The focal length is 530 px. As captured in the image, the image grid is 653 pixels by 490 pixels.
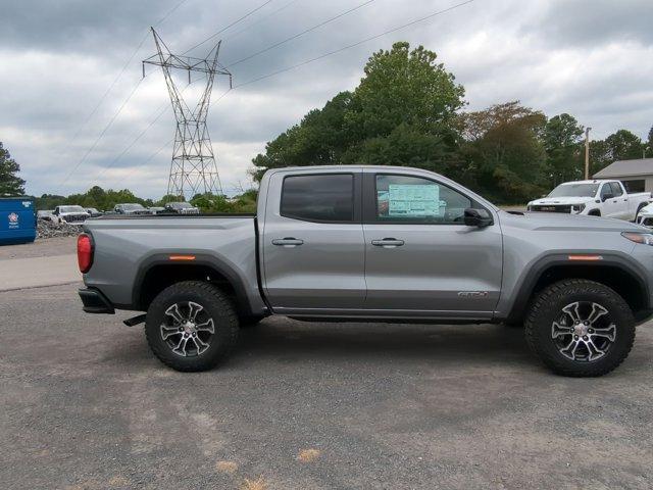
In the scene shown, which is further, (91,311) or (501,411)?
(91,311)

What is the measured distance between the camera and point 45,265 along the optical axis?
13.1 metres

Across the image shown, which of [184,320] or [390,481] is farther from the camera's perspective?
[184,320]

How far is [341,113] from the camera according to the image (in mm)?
59594

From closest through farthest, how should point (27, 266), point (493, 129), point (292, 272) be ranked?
point (292, 272) → point (27, 266) → point (493, 129)

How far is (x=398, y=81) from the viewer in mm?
51906

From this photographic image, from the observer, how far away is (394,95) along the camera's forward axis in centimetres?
5128

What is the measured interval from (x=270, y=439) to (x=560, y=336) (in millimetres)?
2609

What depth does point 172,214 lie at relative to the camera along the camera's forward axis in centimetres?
516

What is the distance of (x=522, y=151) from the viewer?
50406 mm

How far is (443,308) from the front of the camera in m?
4.61

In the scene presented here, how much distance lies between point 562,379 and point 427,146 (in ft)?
135

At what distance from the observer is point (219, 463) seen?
3.15 m

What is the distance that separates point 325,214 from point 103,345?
2.99 m

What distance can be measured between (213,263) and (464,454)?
8.66ft

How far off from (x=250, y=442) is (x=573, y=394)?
2.54 metres

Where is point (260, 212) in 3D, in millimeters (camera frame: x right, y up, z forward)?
(-607, 297, 4855)

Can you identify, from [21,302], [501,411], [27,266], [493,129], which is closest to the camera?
[501,411]

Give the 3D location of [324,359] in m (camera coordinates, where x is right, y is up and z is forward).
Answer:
(-0.01, -1.12, 5.13)

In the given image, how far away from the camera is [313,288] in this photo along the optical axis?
15.3ft

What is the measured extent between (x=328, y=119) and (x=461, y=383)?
5715 cm

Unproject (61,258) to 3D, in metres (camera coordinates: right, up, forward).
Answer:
(-7.37, -0.38, 14.66)

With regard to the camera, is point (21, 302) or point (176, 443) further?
point (21, 302)
